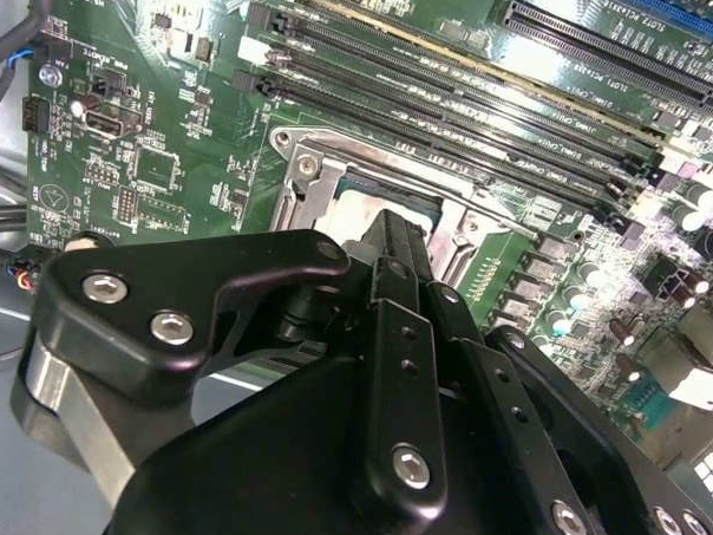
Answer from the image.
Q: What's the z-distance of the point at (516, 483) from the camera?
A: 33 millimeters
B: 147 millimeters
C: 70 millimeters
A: C
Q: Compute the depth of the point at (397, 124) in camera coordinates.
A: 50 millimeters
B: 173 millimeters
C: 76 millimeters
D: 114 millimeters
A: B
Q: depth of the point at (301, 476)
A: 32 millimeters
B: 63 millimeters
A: B
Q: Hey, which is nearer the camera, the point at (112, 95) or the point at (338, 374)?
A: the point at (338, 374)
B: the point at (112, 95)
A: A
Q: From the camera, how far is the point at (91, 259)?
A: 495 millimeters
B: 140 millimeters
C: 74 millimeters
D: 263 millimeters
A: C
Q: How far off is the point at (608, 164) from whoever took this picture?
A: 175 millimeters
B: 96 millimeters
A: A
